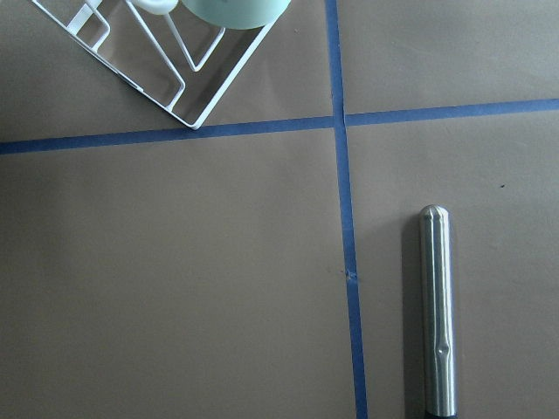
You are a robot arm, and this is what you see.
Question: Along the viewing direction, how far away is pixel column 196, row 394?
(1) 34.9 centimeters (2) 21.2 centimeters
Answer: 1

Question: Where along the depth axis is the white cup rack at column 189, row 83, counting from the camera?
(1) 33.9 centimeters (2) 23.0 centimeters
Answer: 1

Question: What's the depth to pixel column 321, row 394?
(1) 64.6 centimeters (2) 35.1 centimeters
Answer: 2

Question: Need depth of pixel column 438, row 398 from the camera.
(1) 87.0 centimeters (2) 53.9 centimeters (3) 33.4 centimeters
Answer: 3

Question: Estimate depth: pixel column 535, row 310.
(1) 35.2 centimeters (2) 24.9 centimeters
Answer: 1

